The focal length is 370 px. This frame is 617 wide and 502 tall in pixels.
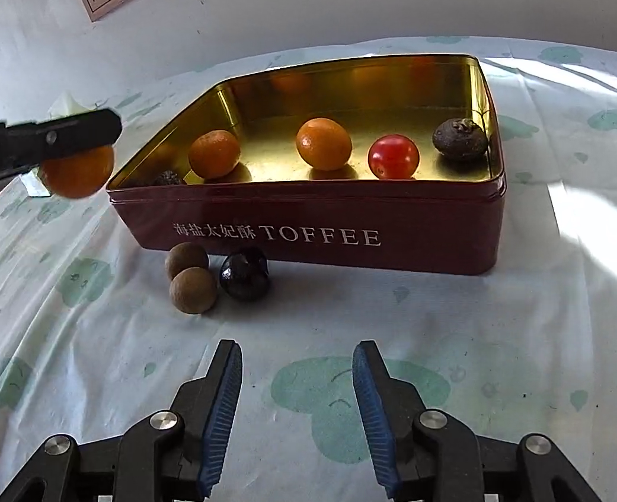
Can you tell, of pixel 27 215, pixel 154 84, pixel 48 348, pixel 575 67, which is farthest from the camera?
pixel 154 84

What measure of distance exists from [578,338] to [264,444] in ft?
0.445

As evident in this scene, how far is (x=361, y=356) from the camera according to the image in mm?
109

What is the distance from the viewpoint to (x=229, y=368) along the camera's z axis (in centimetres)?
9.9

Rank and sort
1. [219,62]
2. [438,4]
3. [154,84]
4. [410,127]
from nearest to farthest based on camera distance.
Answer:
1. [410,127]
2. [438,4]
3. [154,84]
4. [219,62]

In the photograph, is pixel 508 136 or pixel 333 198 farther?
pixel 508 136

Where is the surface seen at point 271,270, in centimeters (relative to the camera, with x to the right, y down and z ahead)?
(-2.0, 1.0, 19.2)

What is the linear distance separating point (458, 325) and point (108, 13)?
40.18 inches

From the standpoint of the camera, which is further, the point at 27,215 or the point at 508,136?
the point at 27,215

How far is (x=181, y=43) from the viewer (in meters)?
0.709

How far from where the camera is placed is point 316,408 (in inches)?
5.23

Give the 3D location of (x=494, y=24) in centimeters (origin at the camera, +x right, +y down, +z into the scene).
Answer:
(30.8, -37.1, 45.8)

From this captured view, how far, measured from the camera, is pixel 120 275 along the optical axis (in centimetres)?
22.5

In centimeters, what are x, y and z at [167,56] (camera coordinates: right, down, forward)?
(-33.7, -47.5, 74.8)

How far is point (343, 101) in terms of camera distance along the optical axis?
0.979 feet

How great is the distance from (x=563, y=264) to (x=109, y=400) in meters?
0.235

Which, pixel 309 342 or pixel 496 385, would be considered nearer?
pixel 496 385

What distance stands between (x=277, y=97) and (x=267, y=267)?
0.200 meters

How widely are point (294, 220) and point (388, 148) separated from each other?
0.077 m

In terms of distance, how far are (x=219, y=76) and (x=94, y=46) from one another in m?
0.617

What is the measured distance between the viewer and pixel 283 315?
0.556 feet

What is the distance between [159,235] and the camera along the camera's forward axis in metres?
0.220

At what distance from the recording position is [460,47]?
1.240 ft
